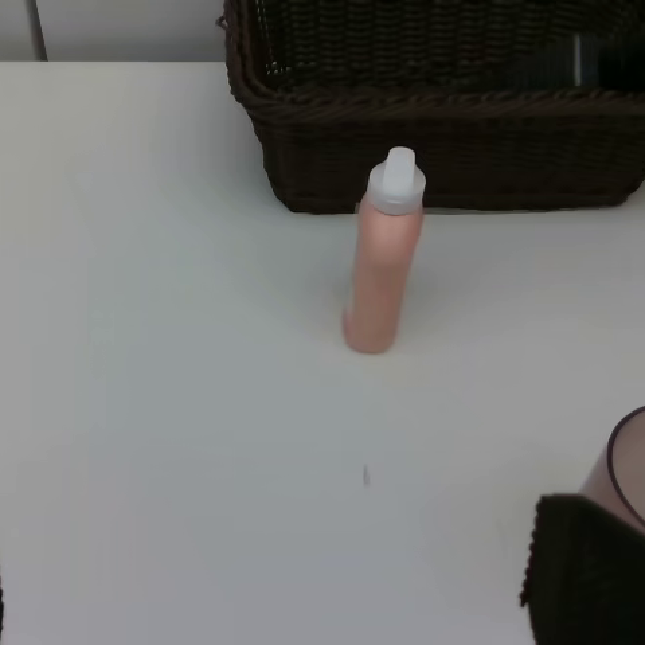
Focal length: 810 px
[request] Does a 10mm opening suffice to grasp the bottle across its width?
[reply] no
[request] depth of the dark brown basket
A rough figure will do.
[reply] 623mm
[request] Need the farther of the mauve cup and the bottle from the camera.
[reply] the bottle
